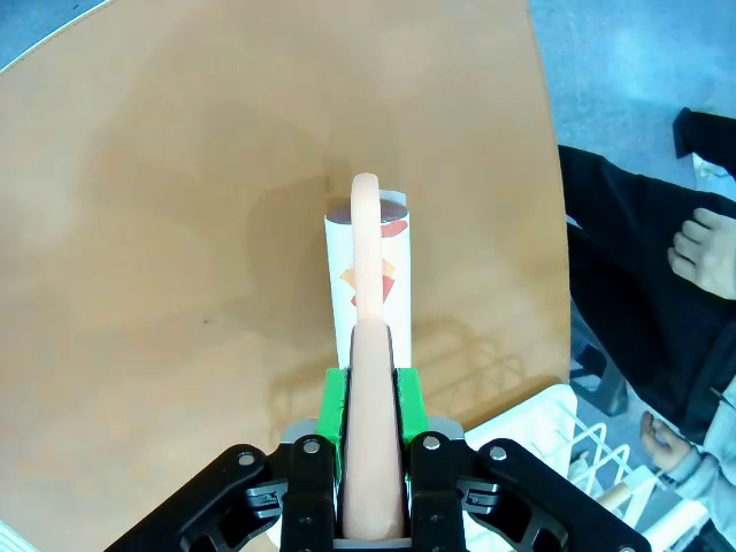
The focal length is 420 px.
The spot at [544, 161] closer than 60 cm to the lens? Yes or no?
yes

Given 24 cm, is the spot at [547, 404] nearer the camera than that? Yes or no?
no

What's the distance to the spot at [212, 365] from the camera position?
25 cm

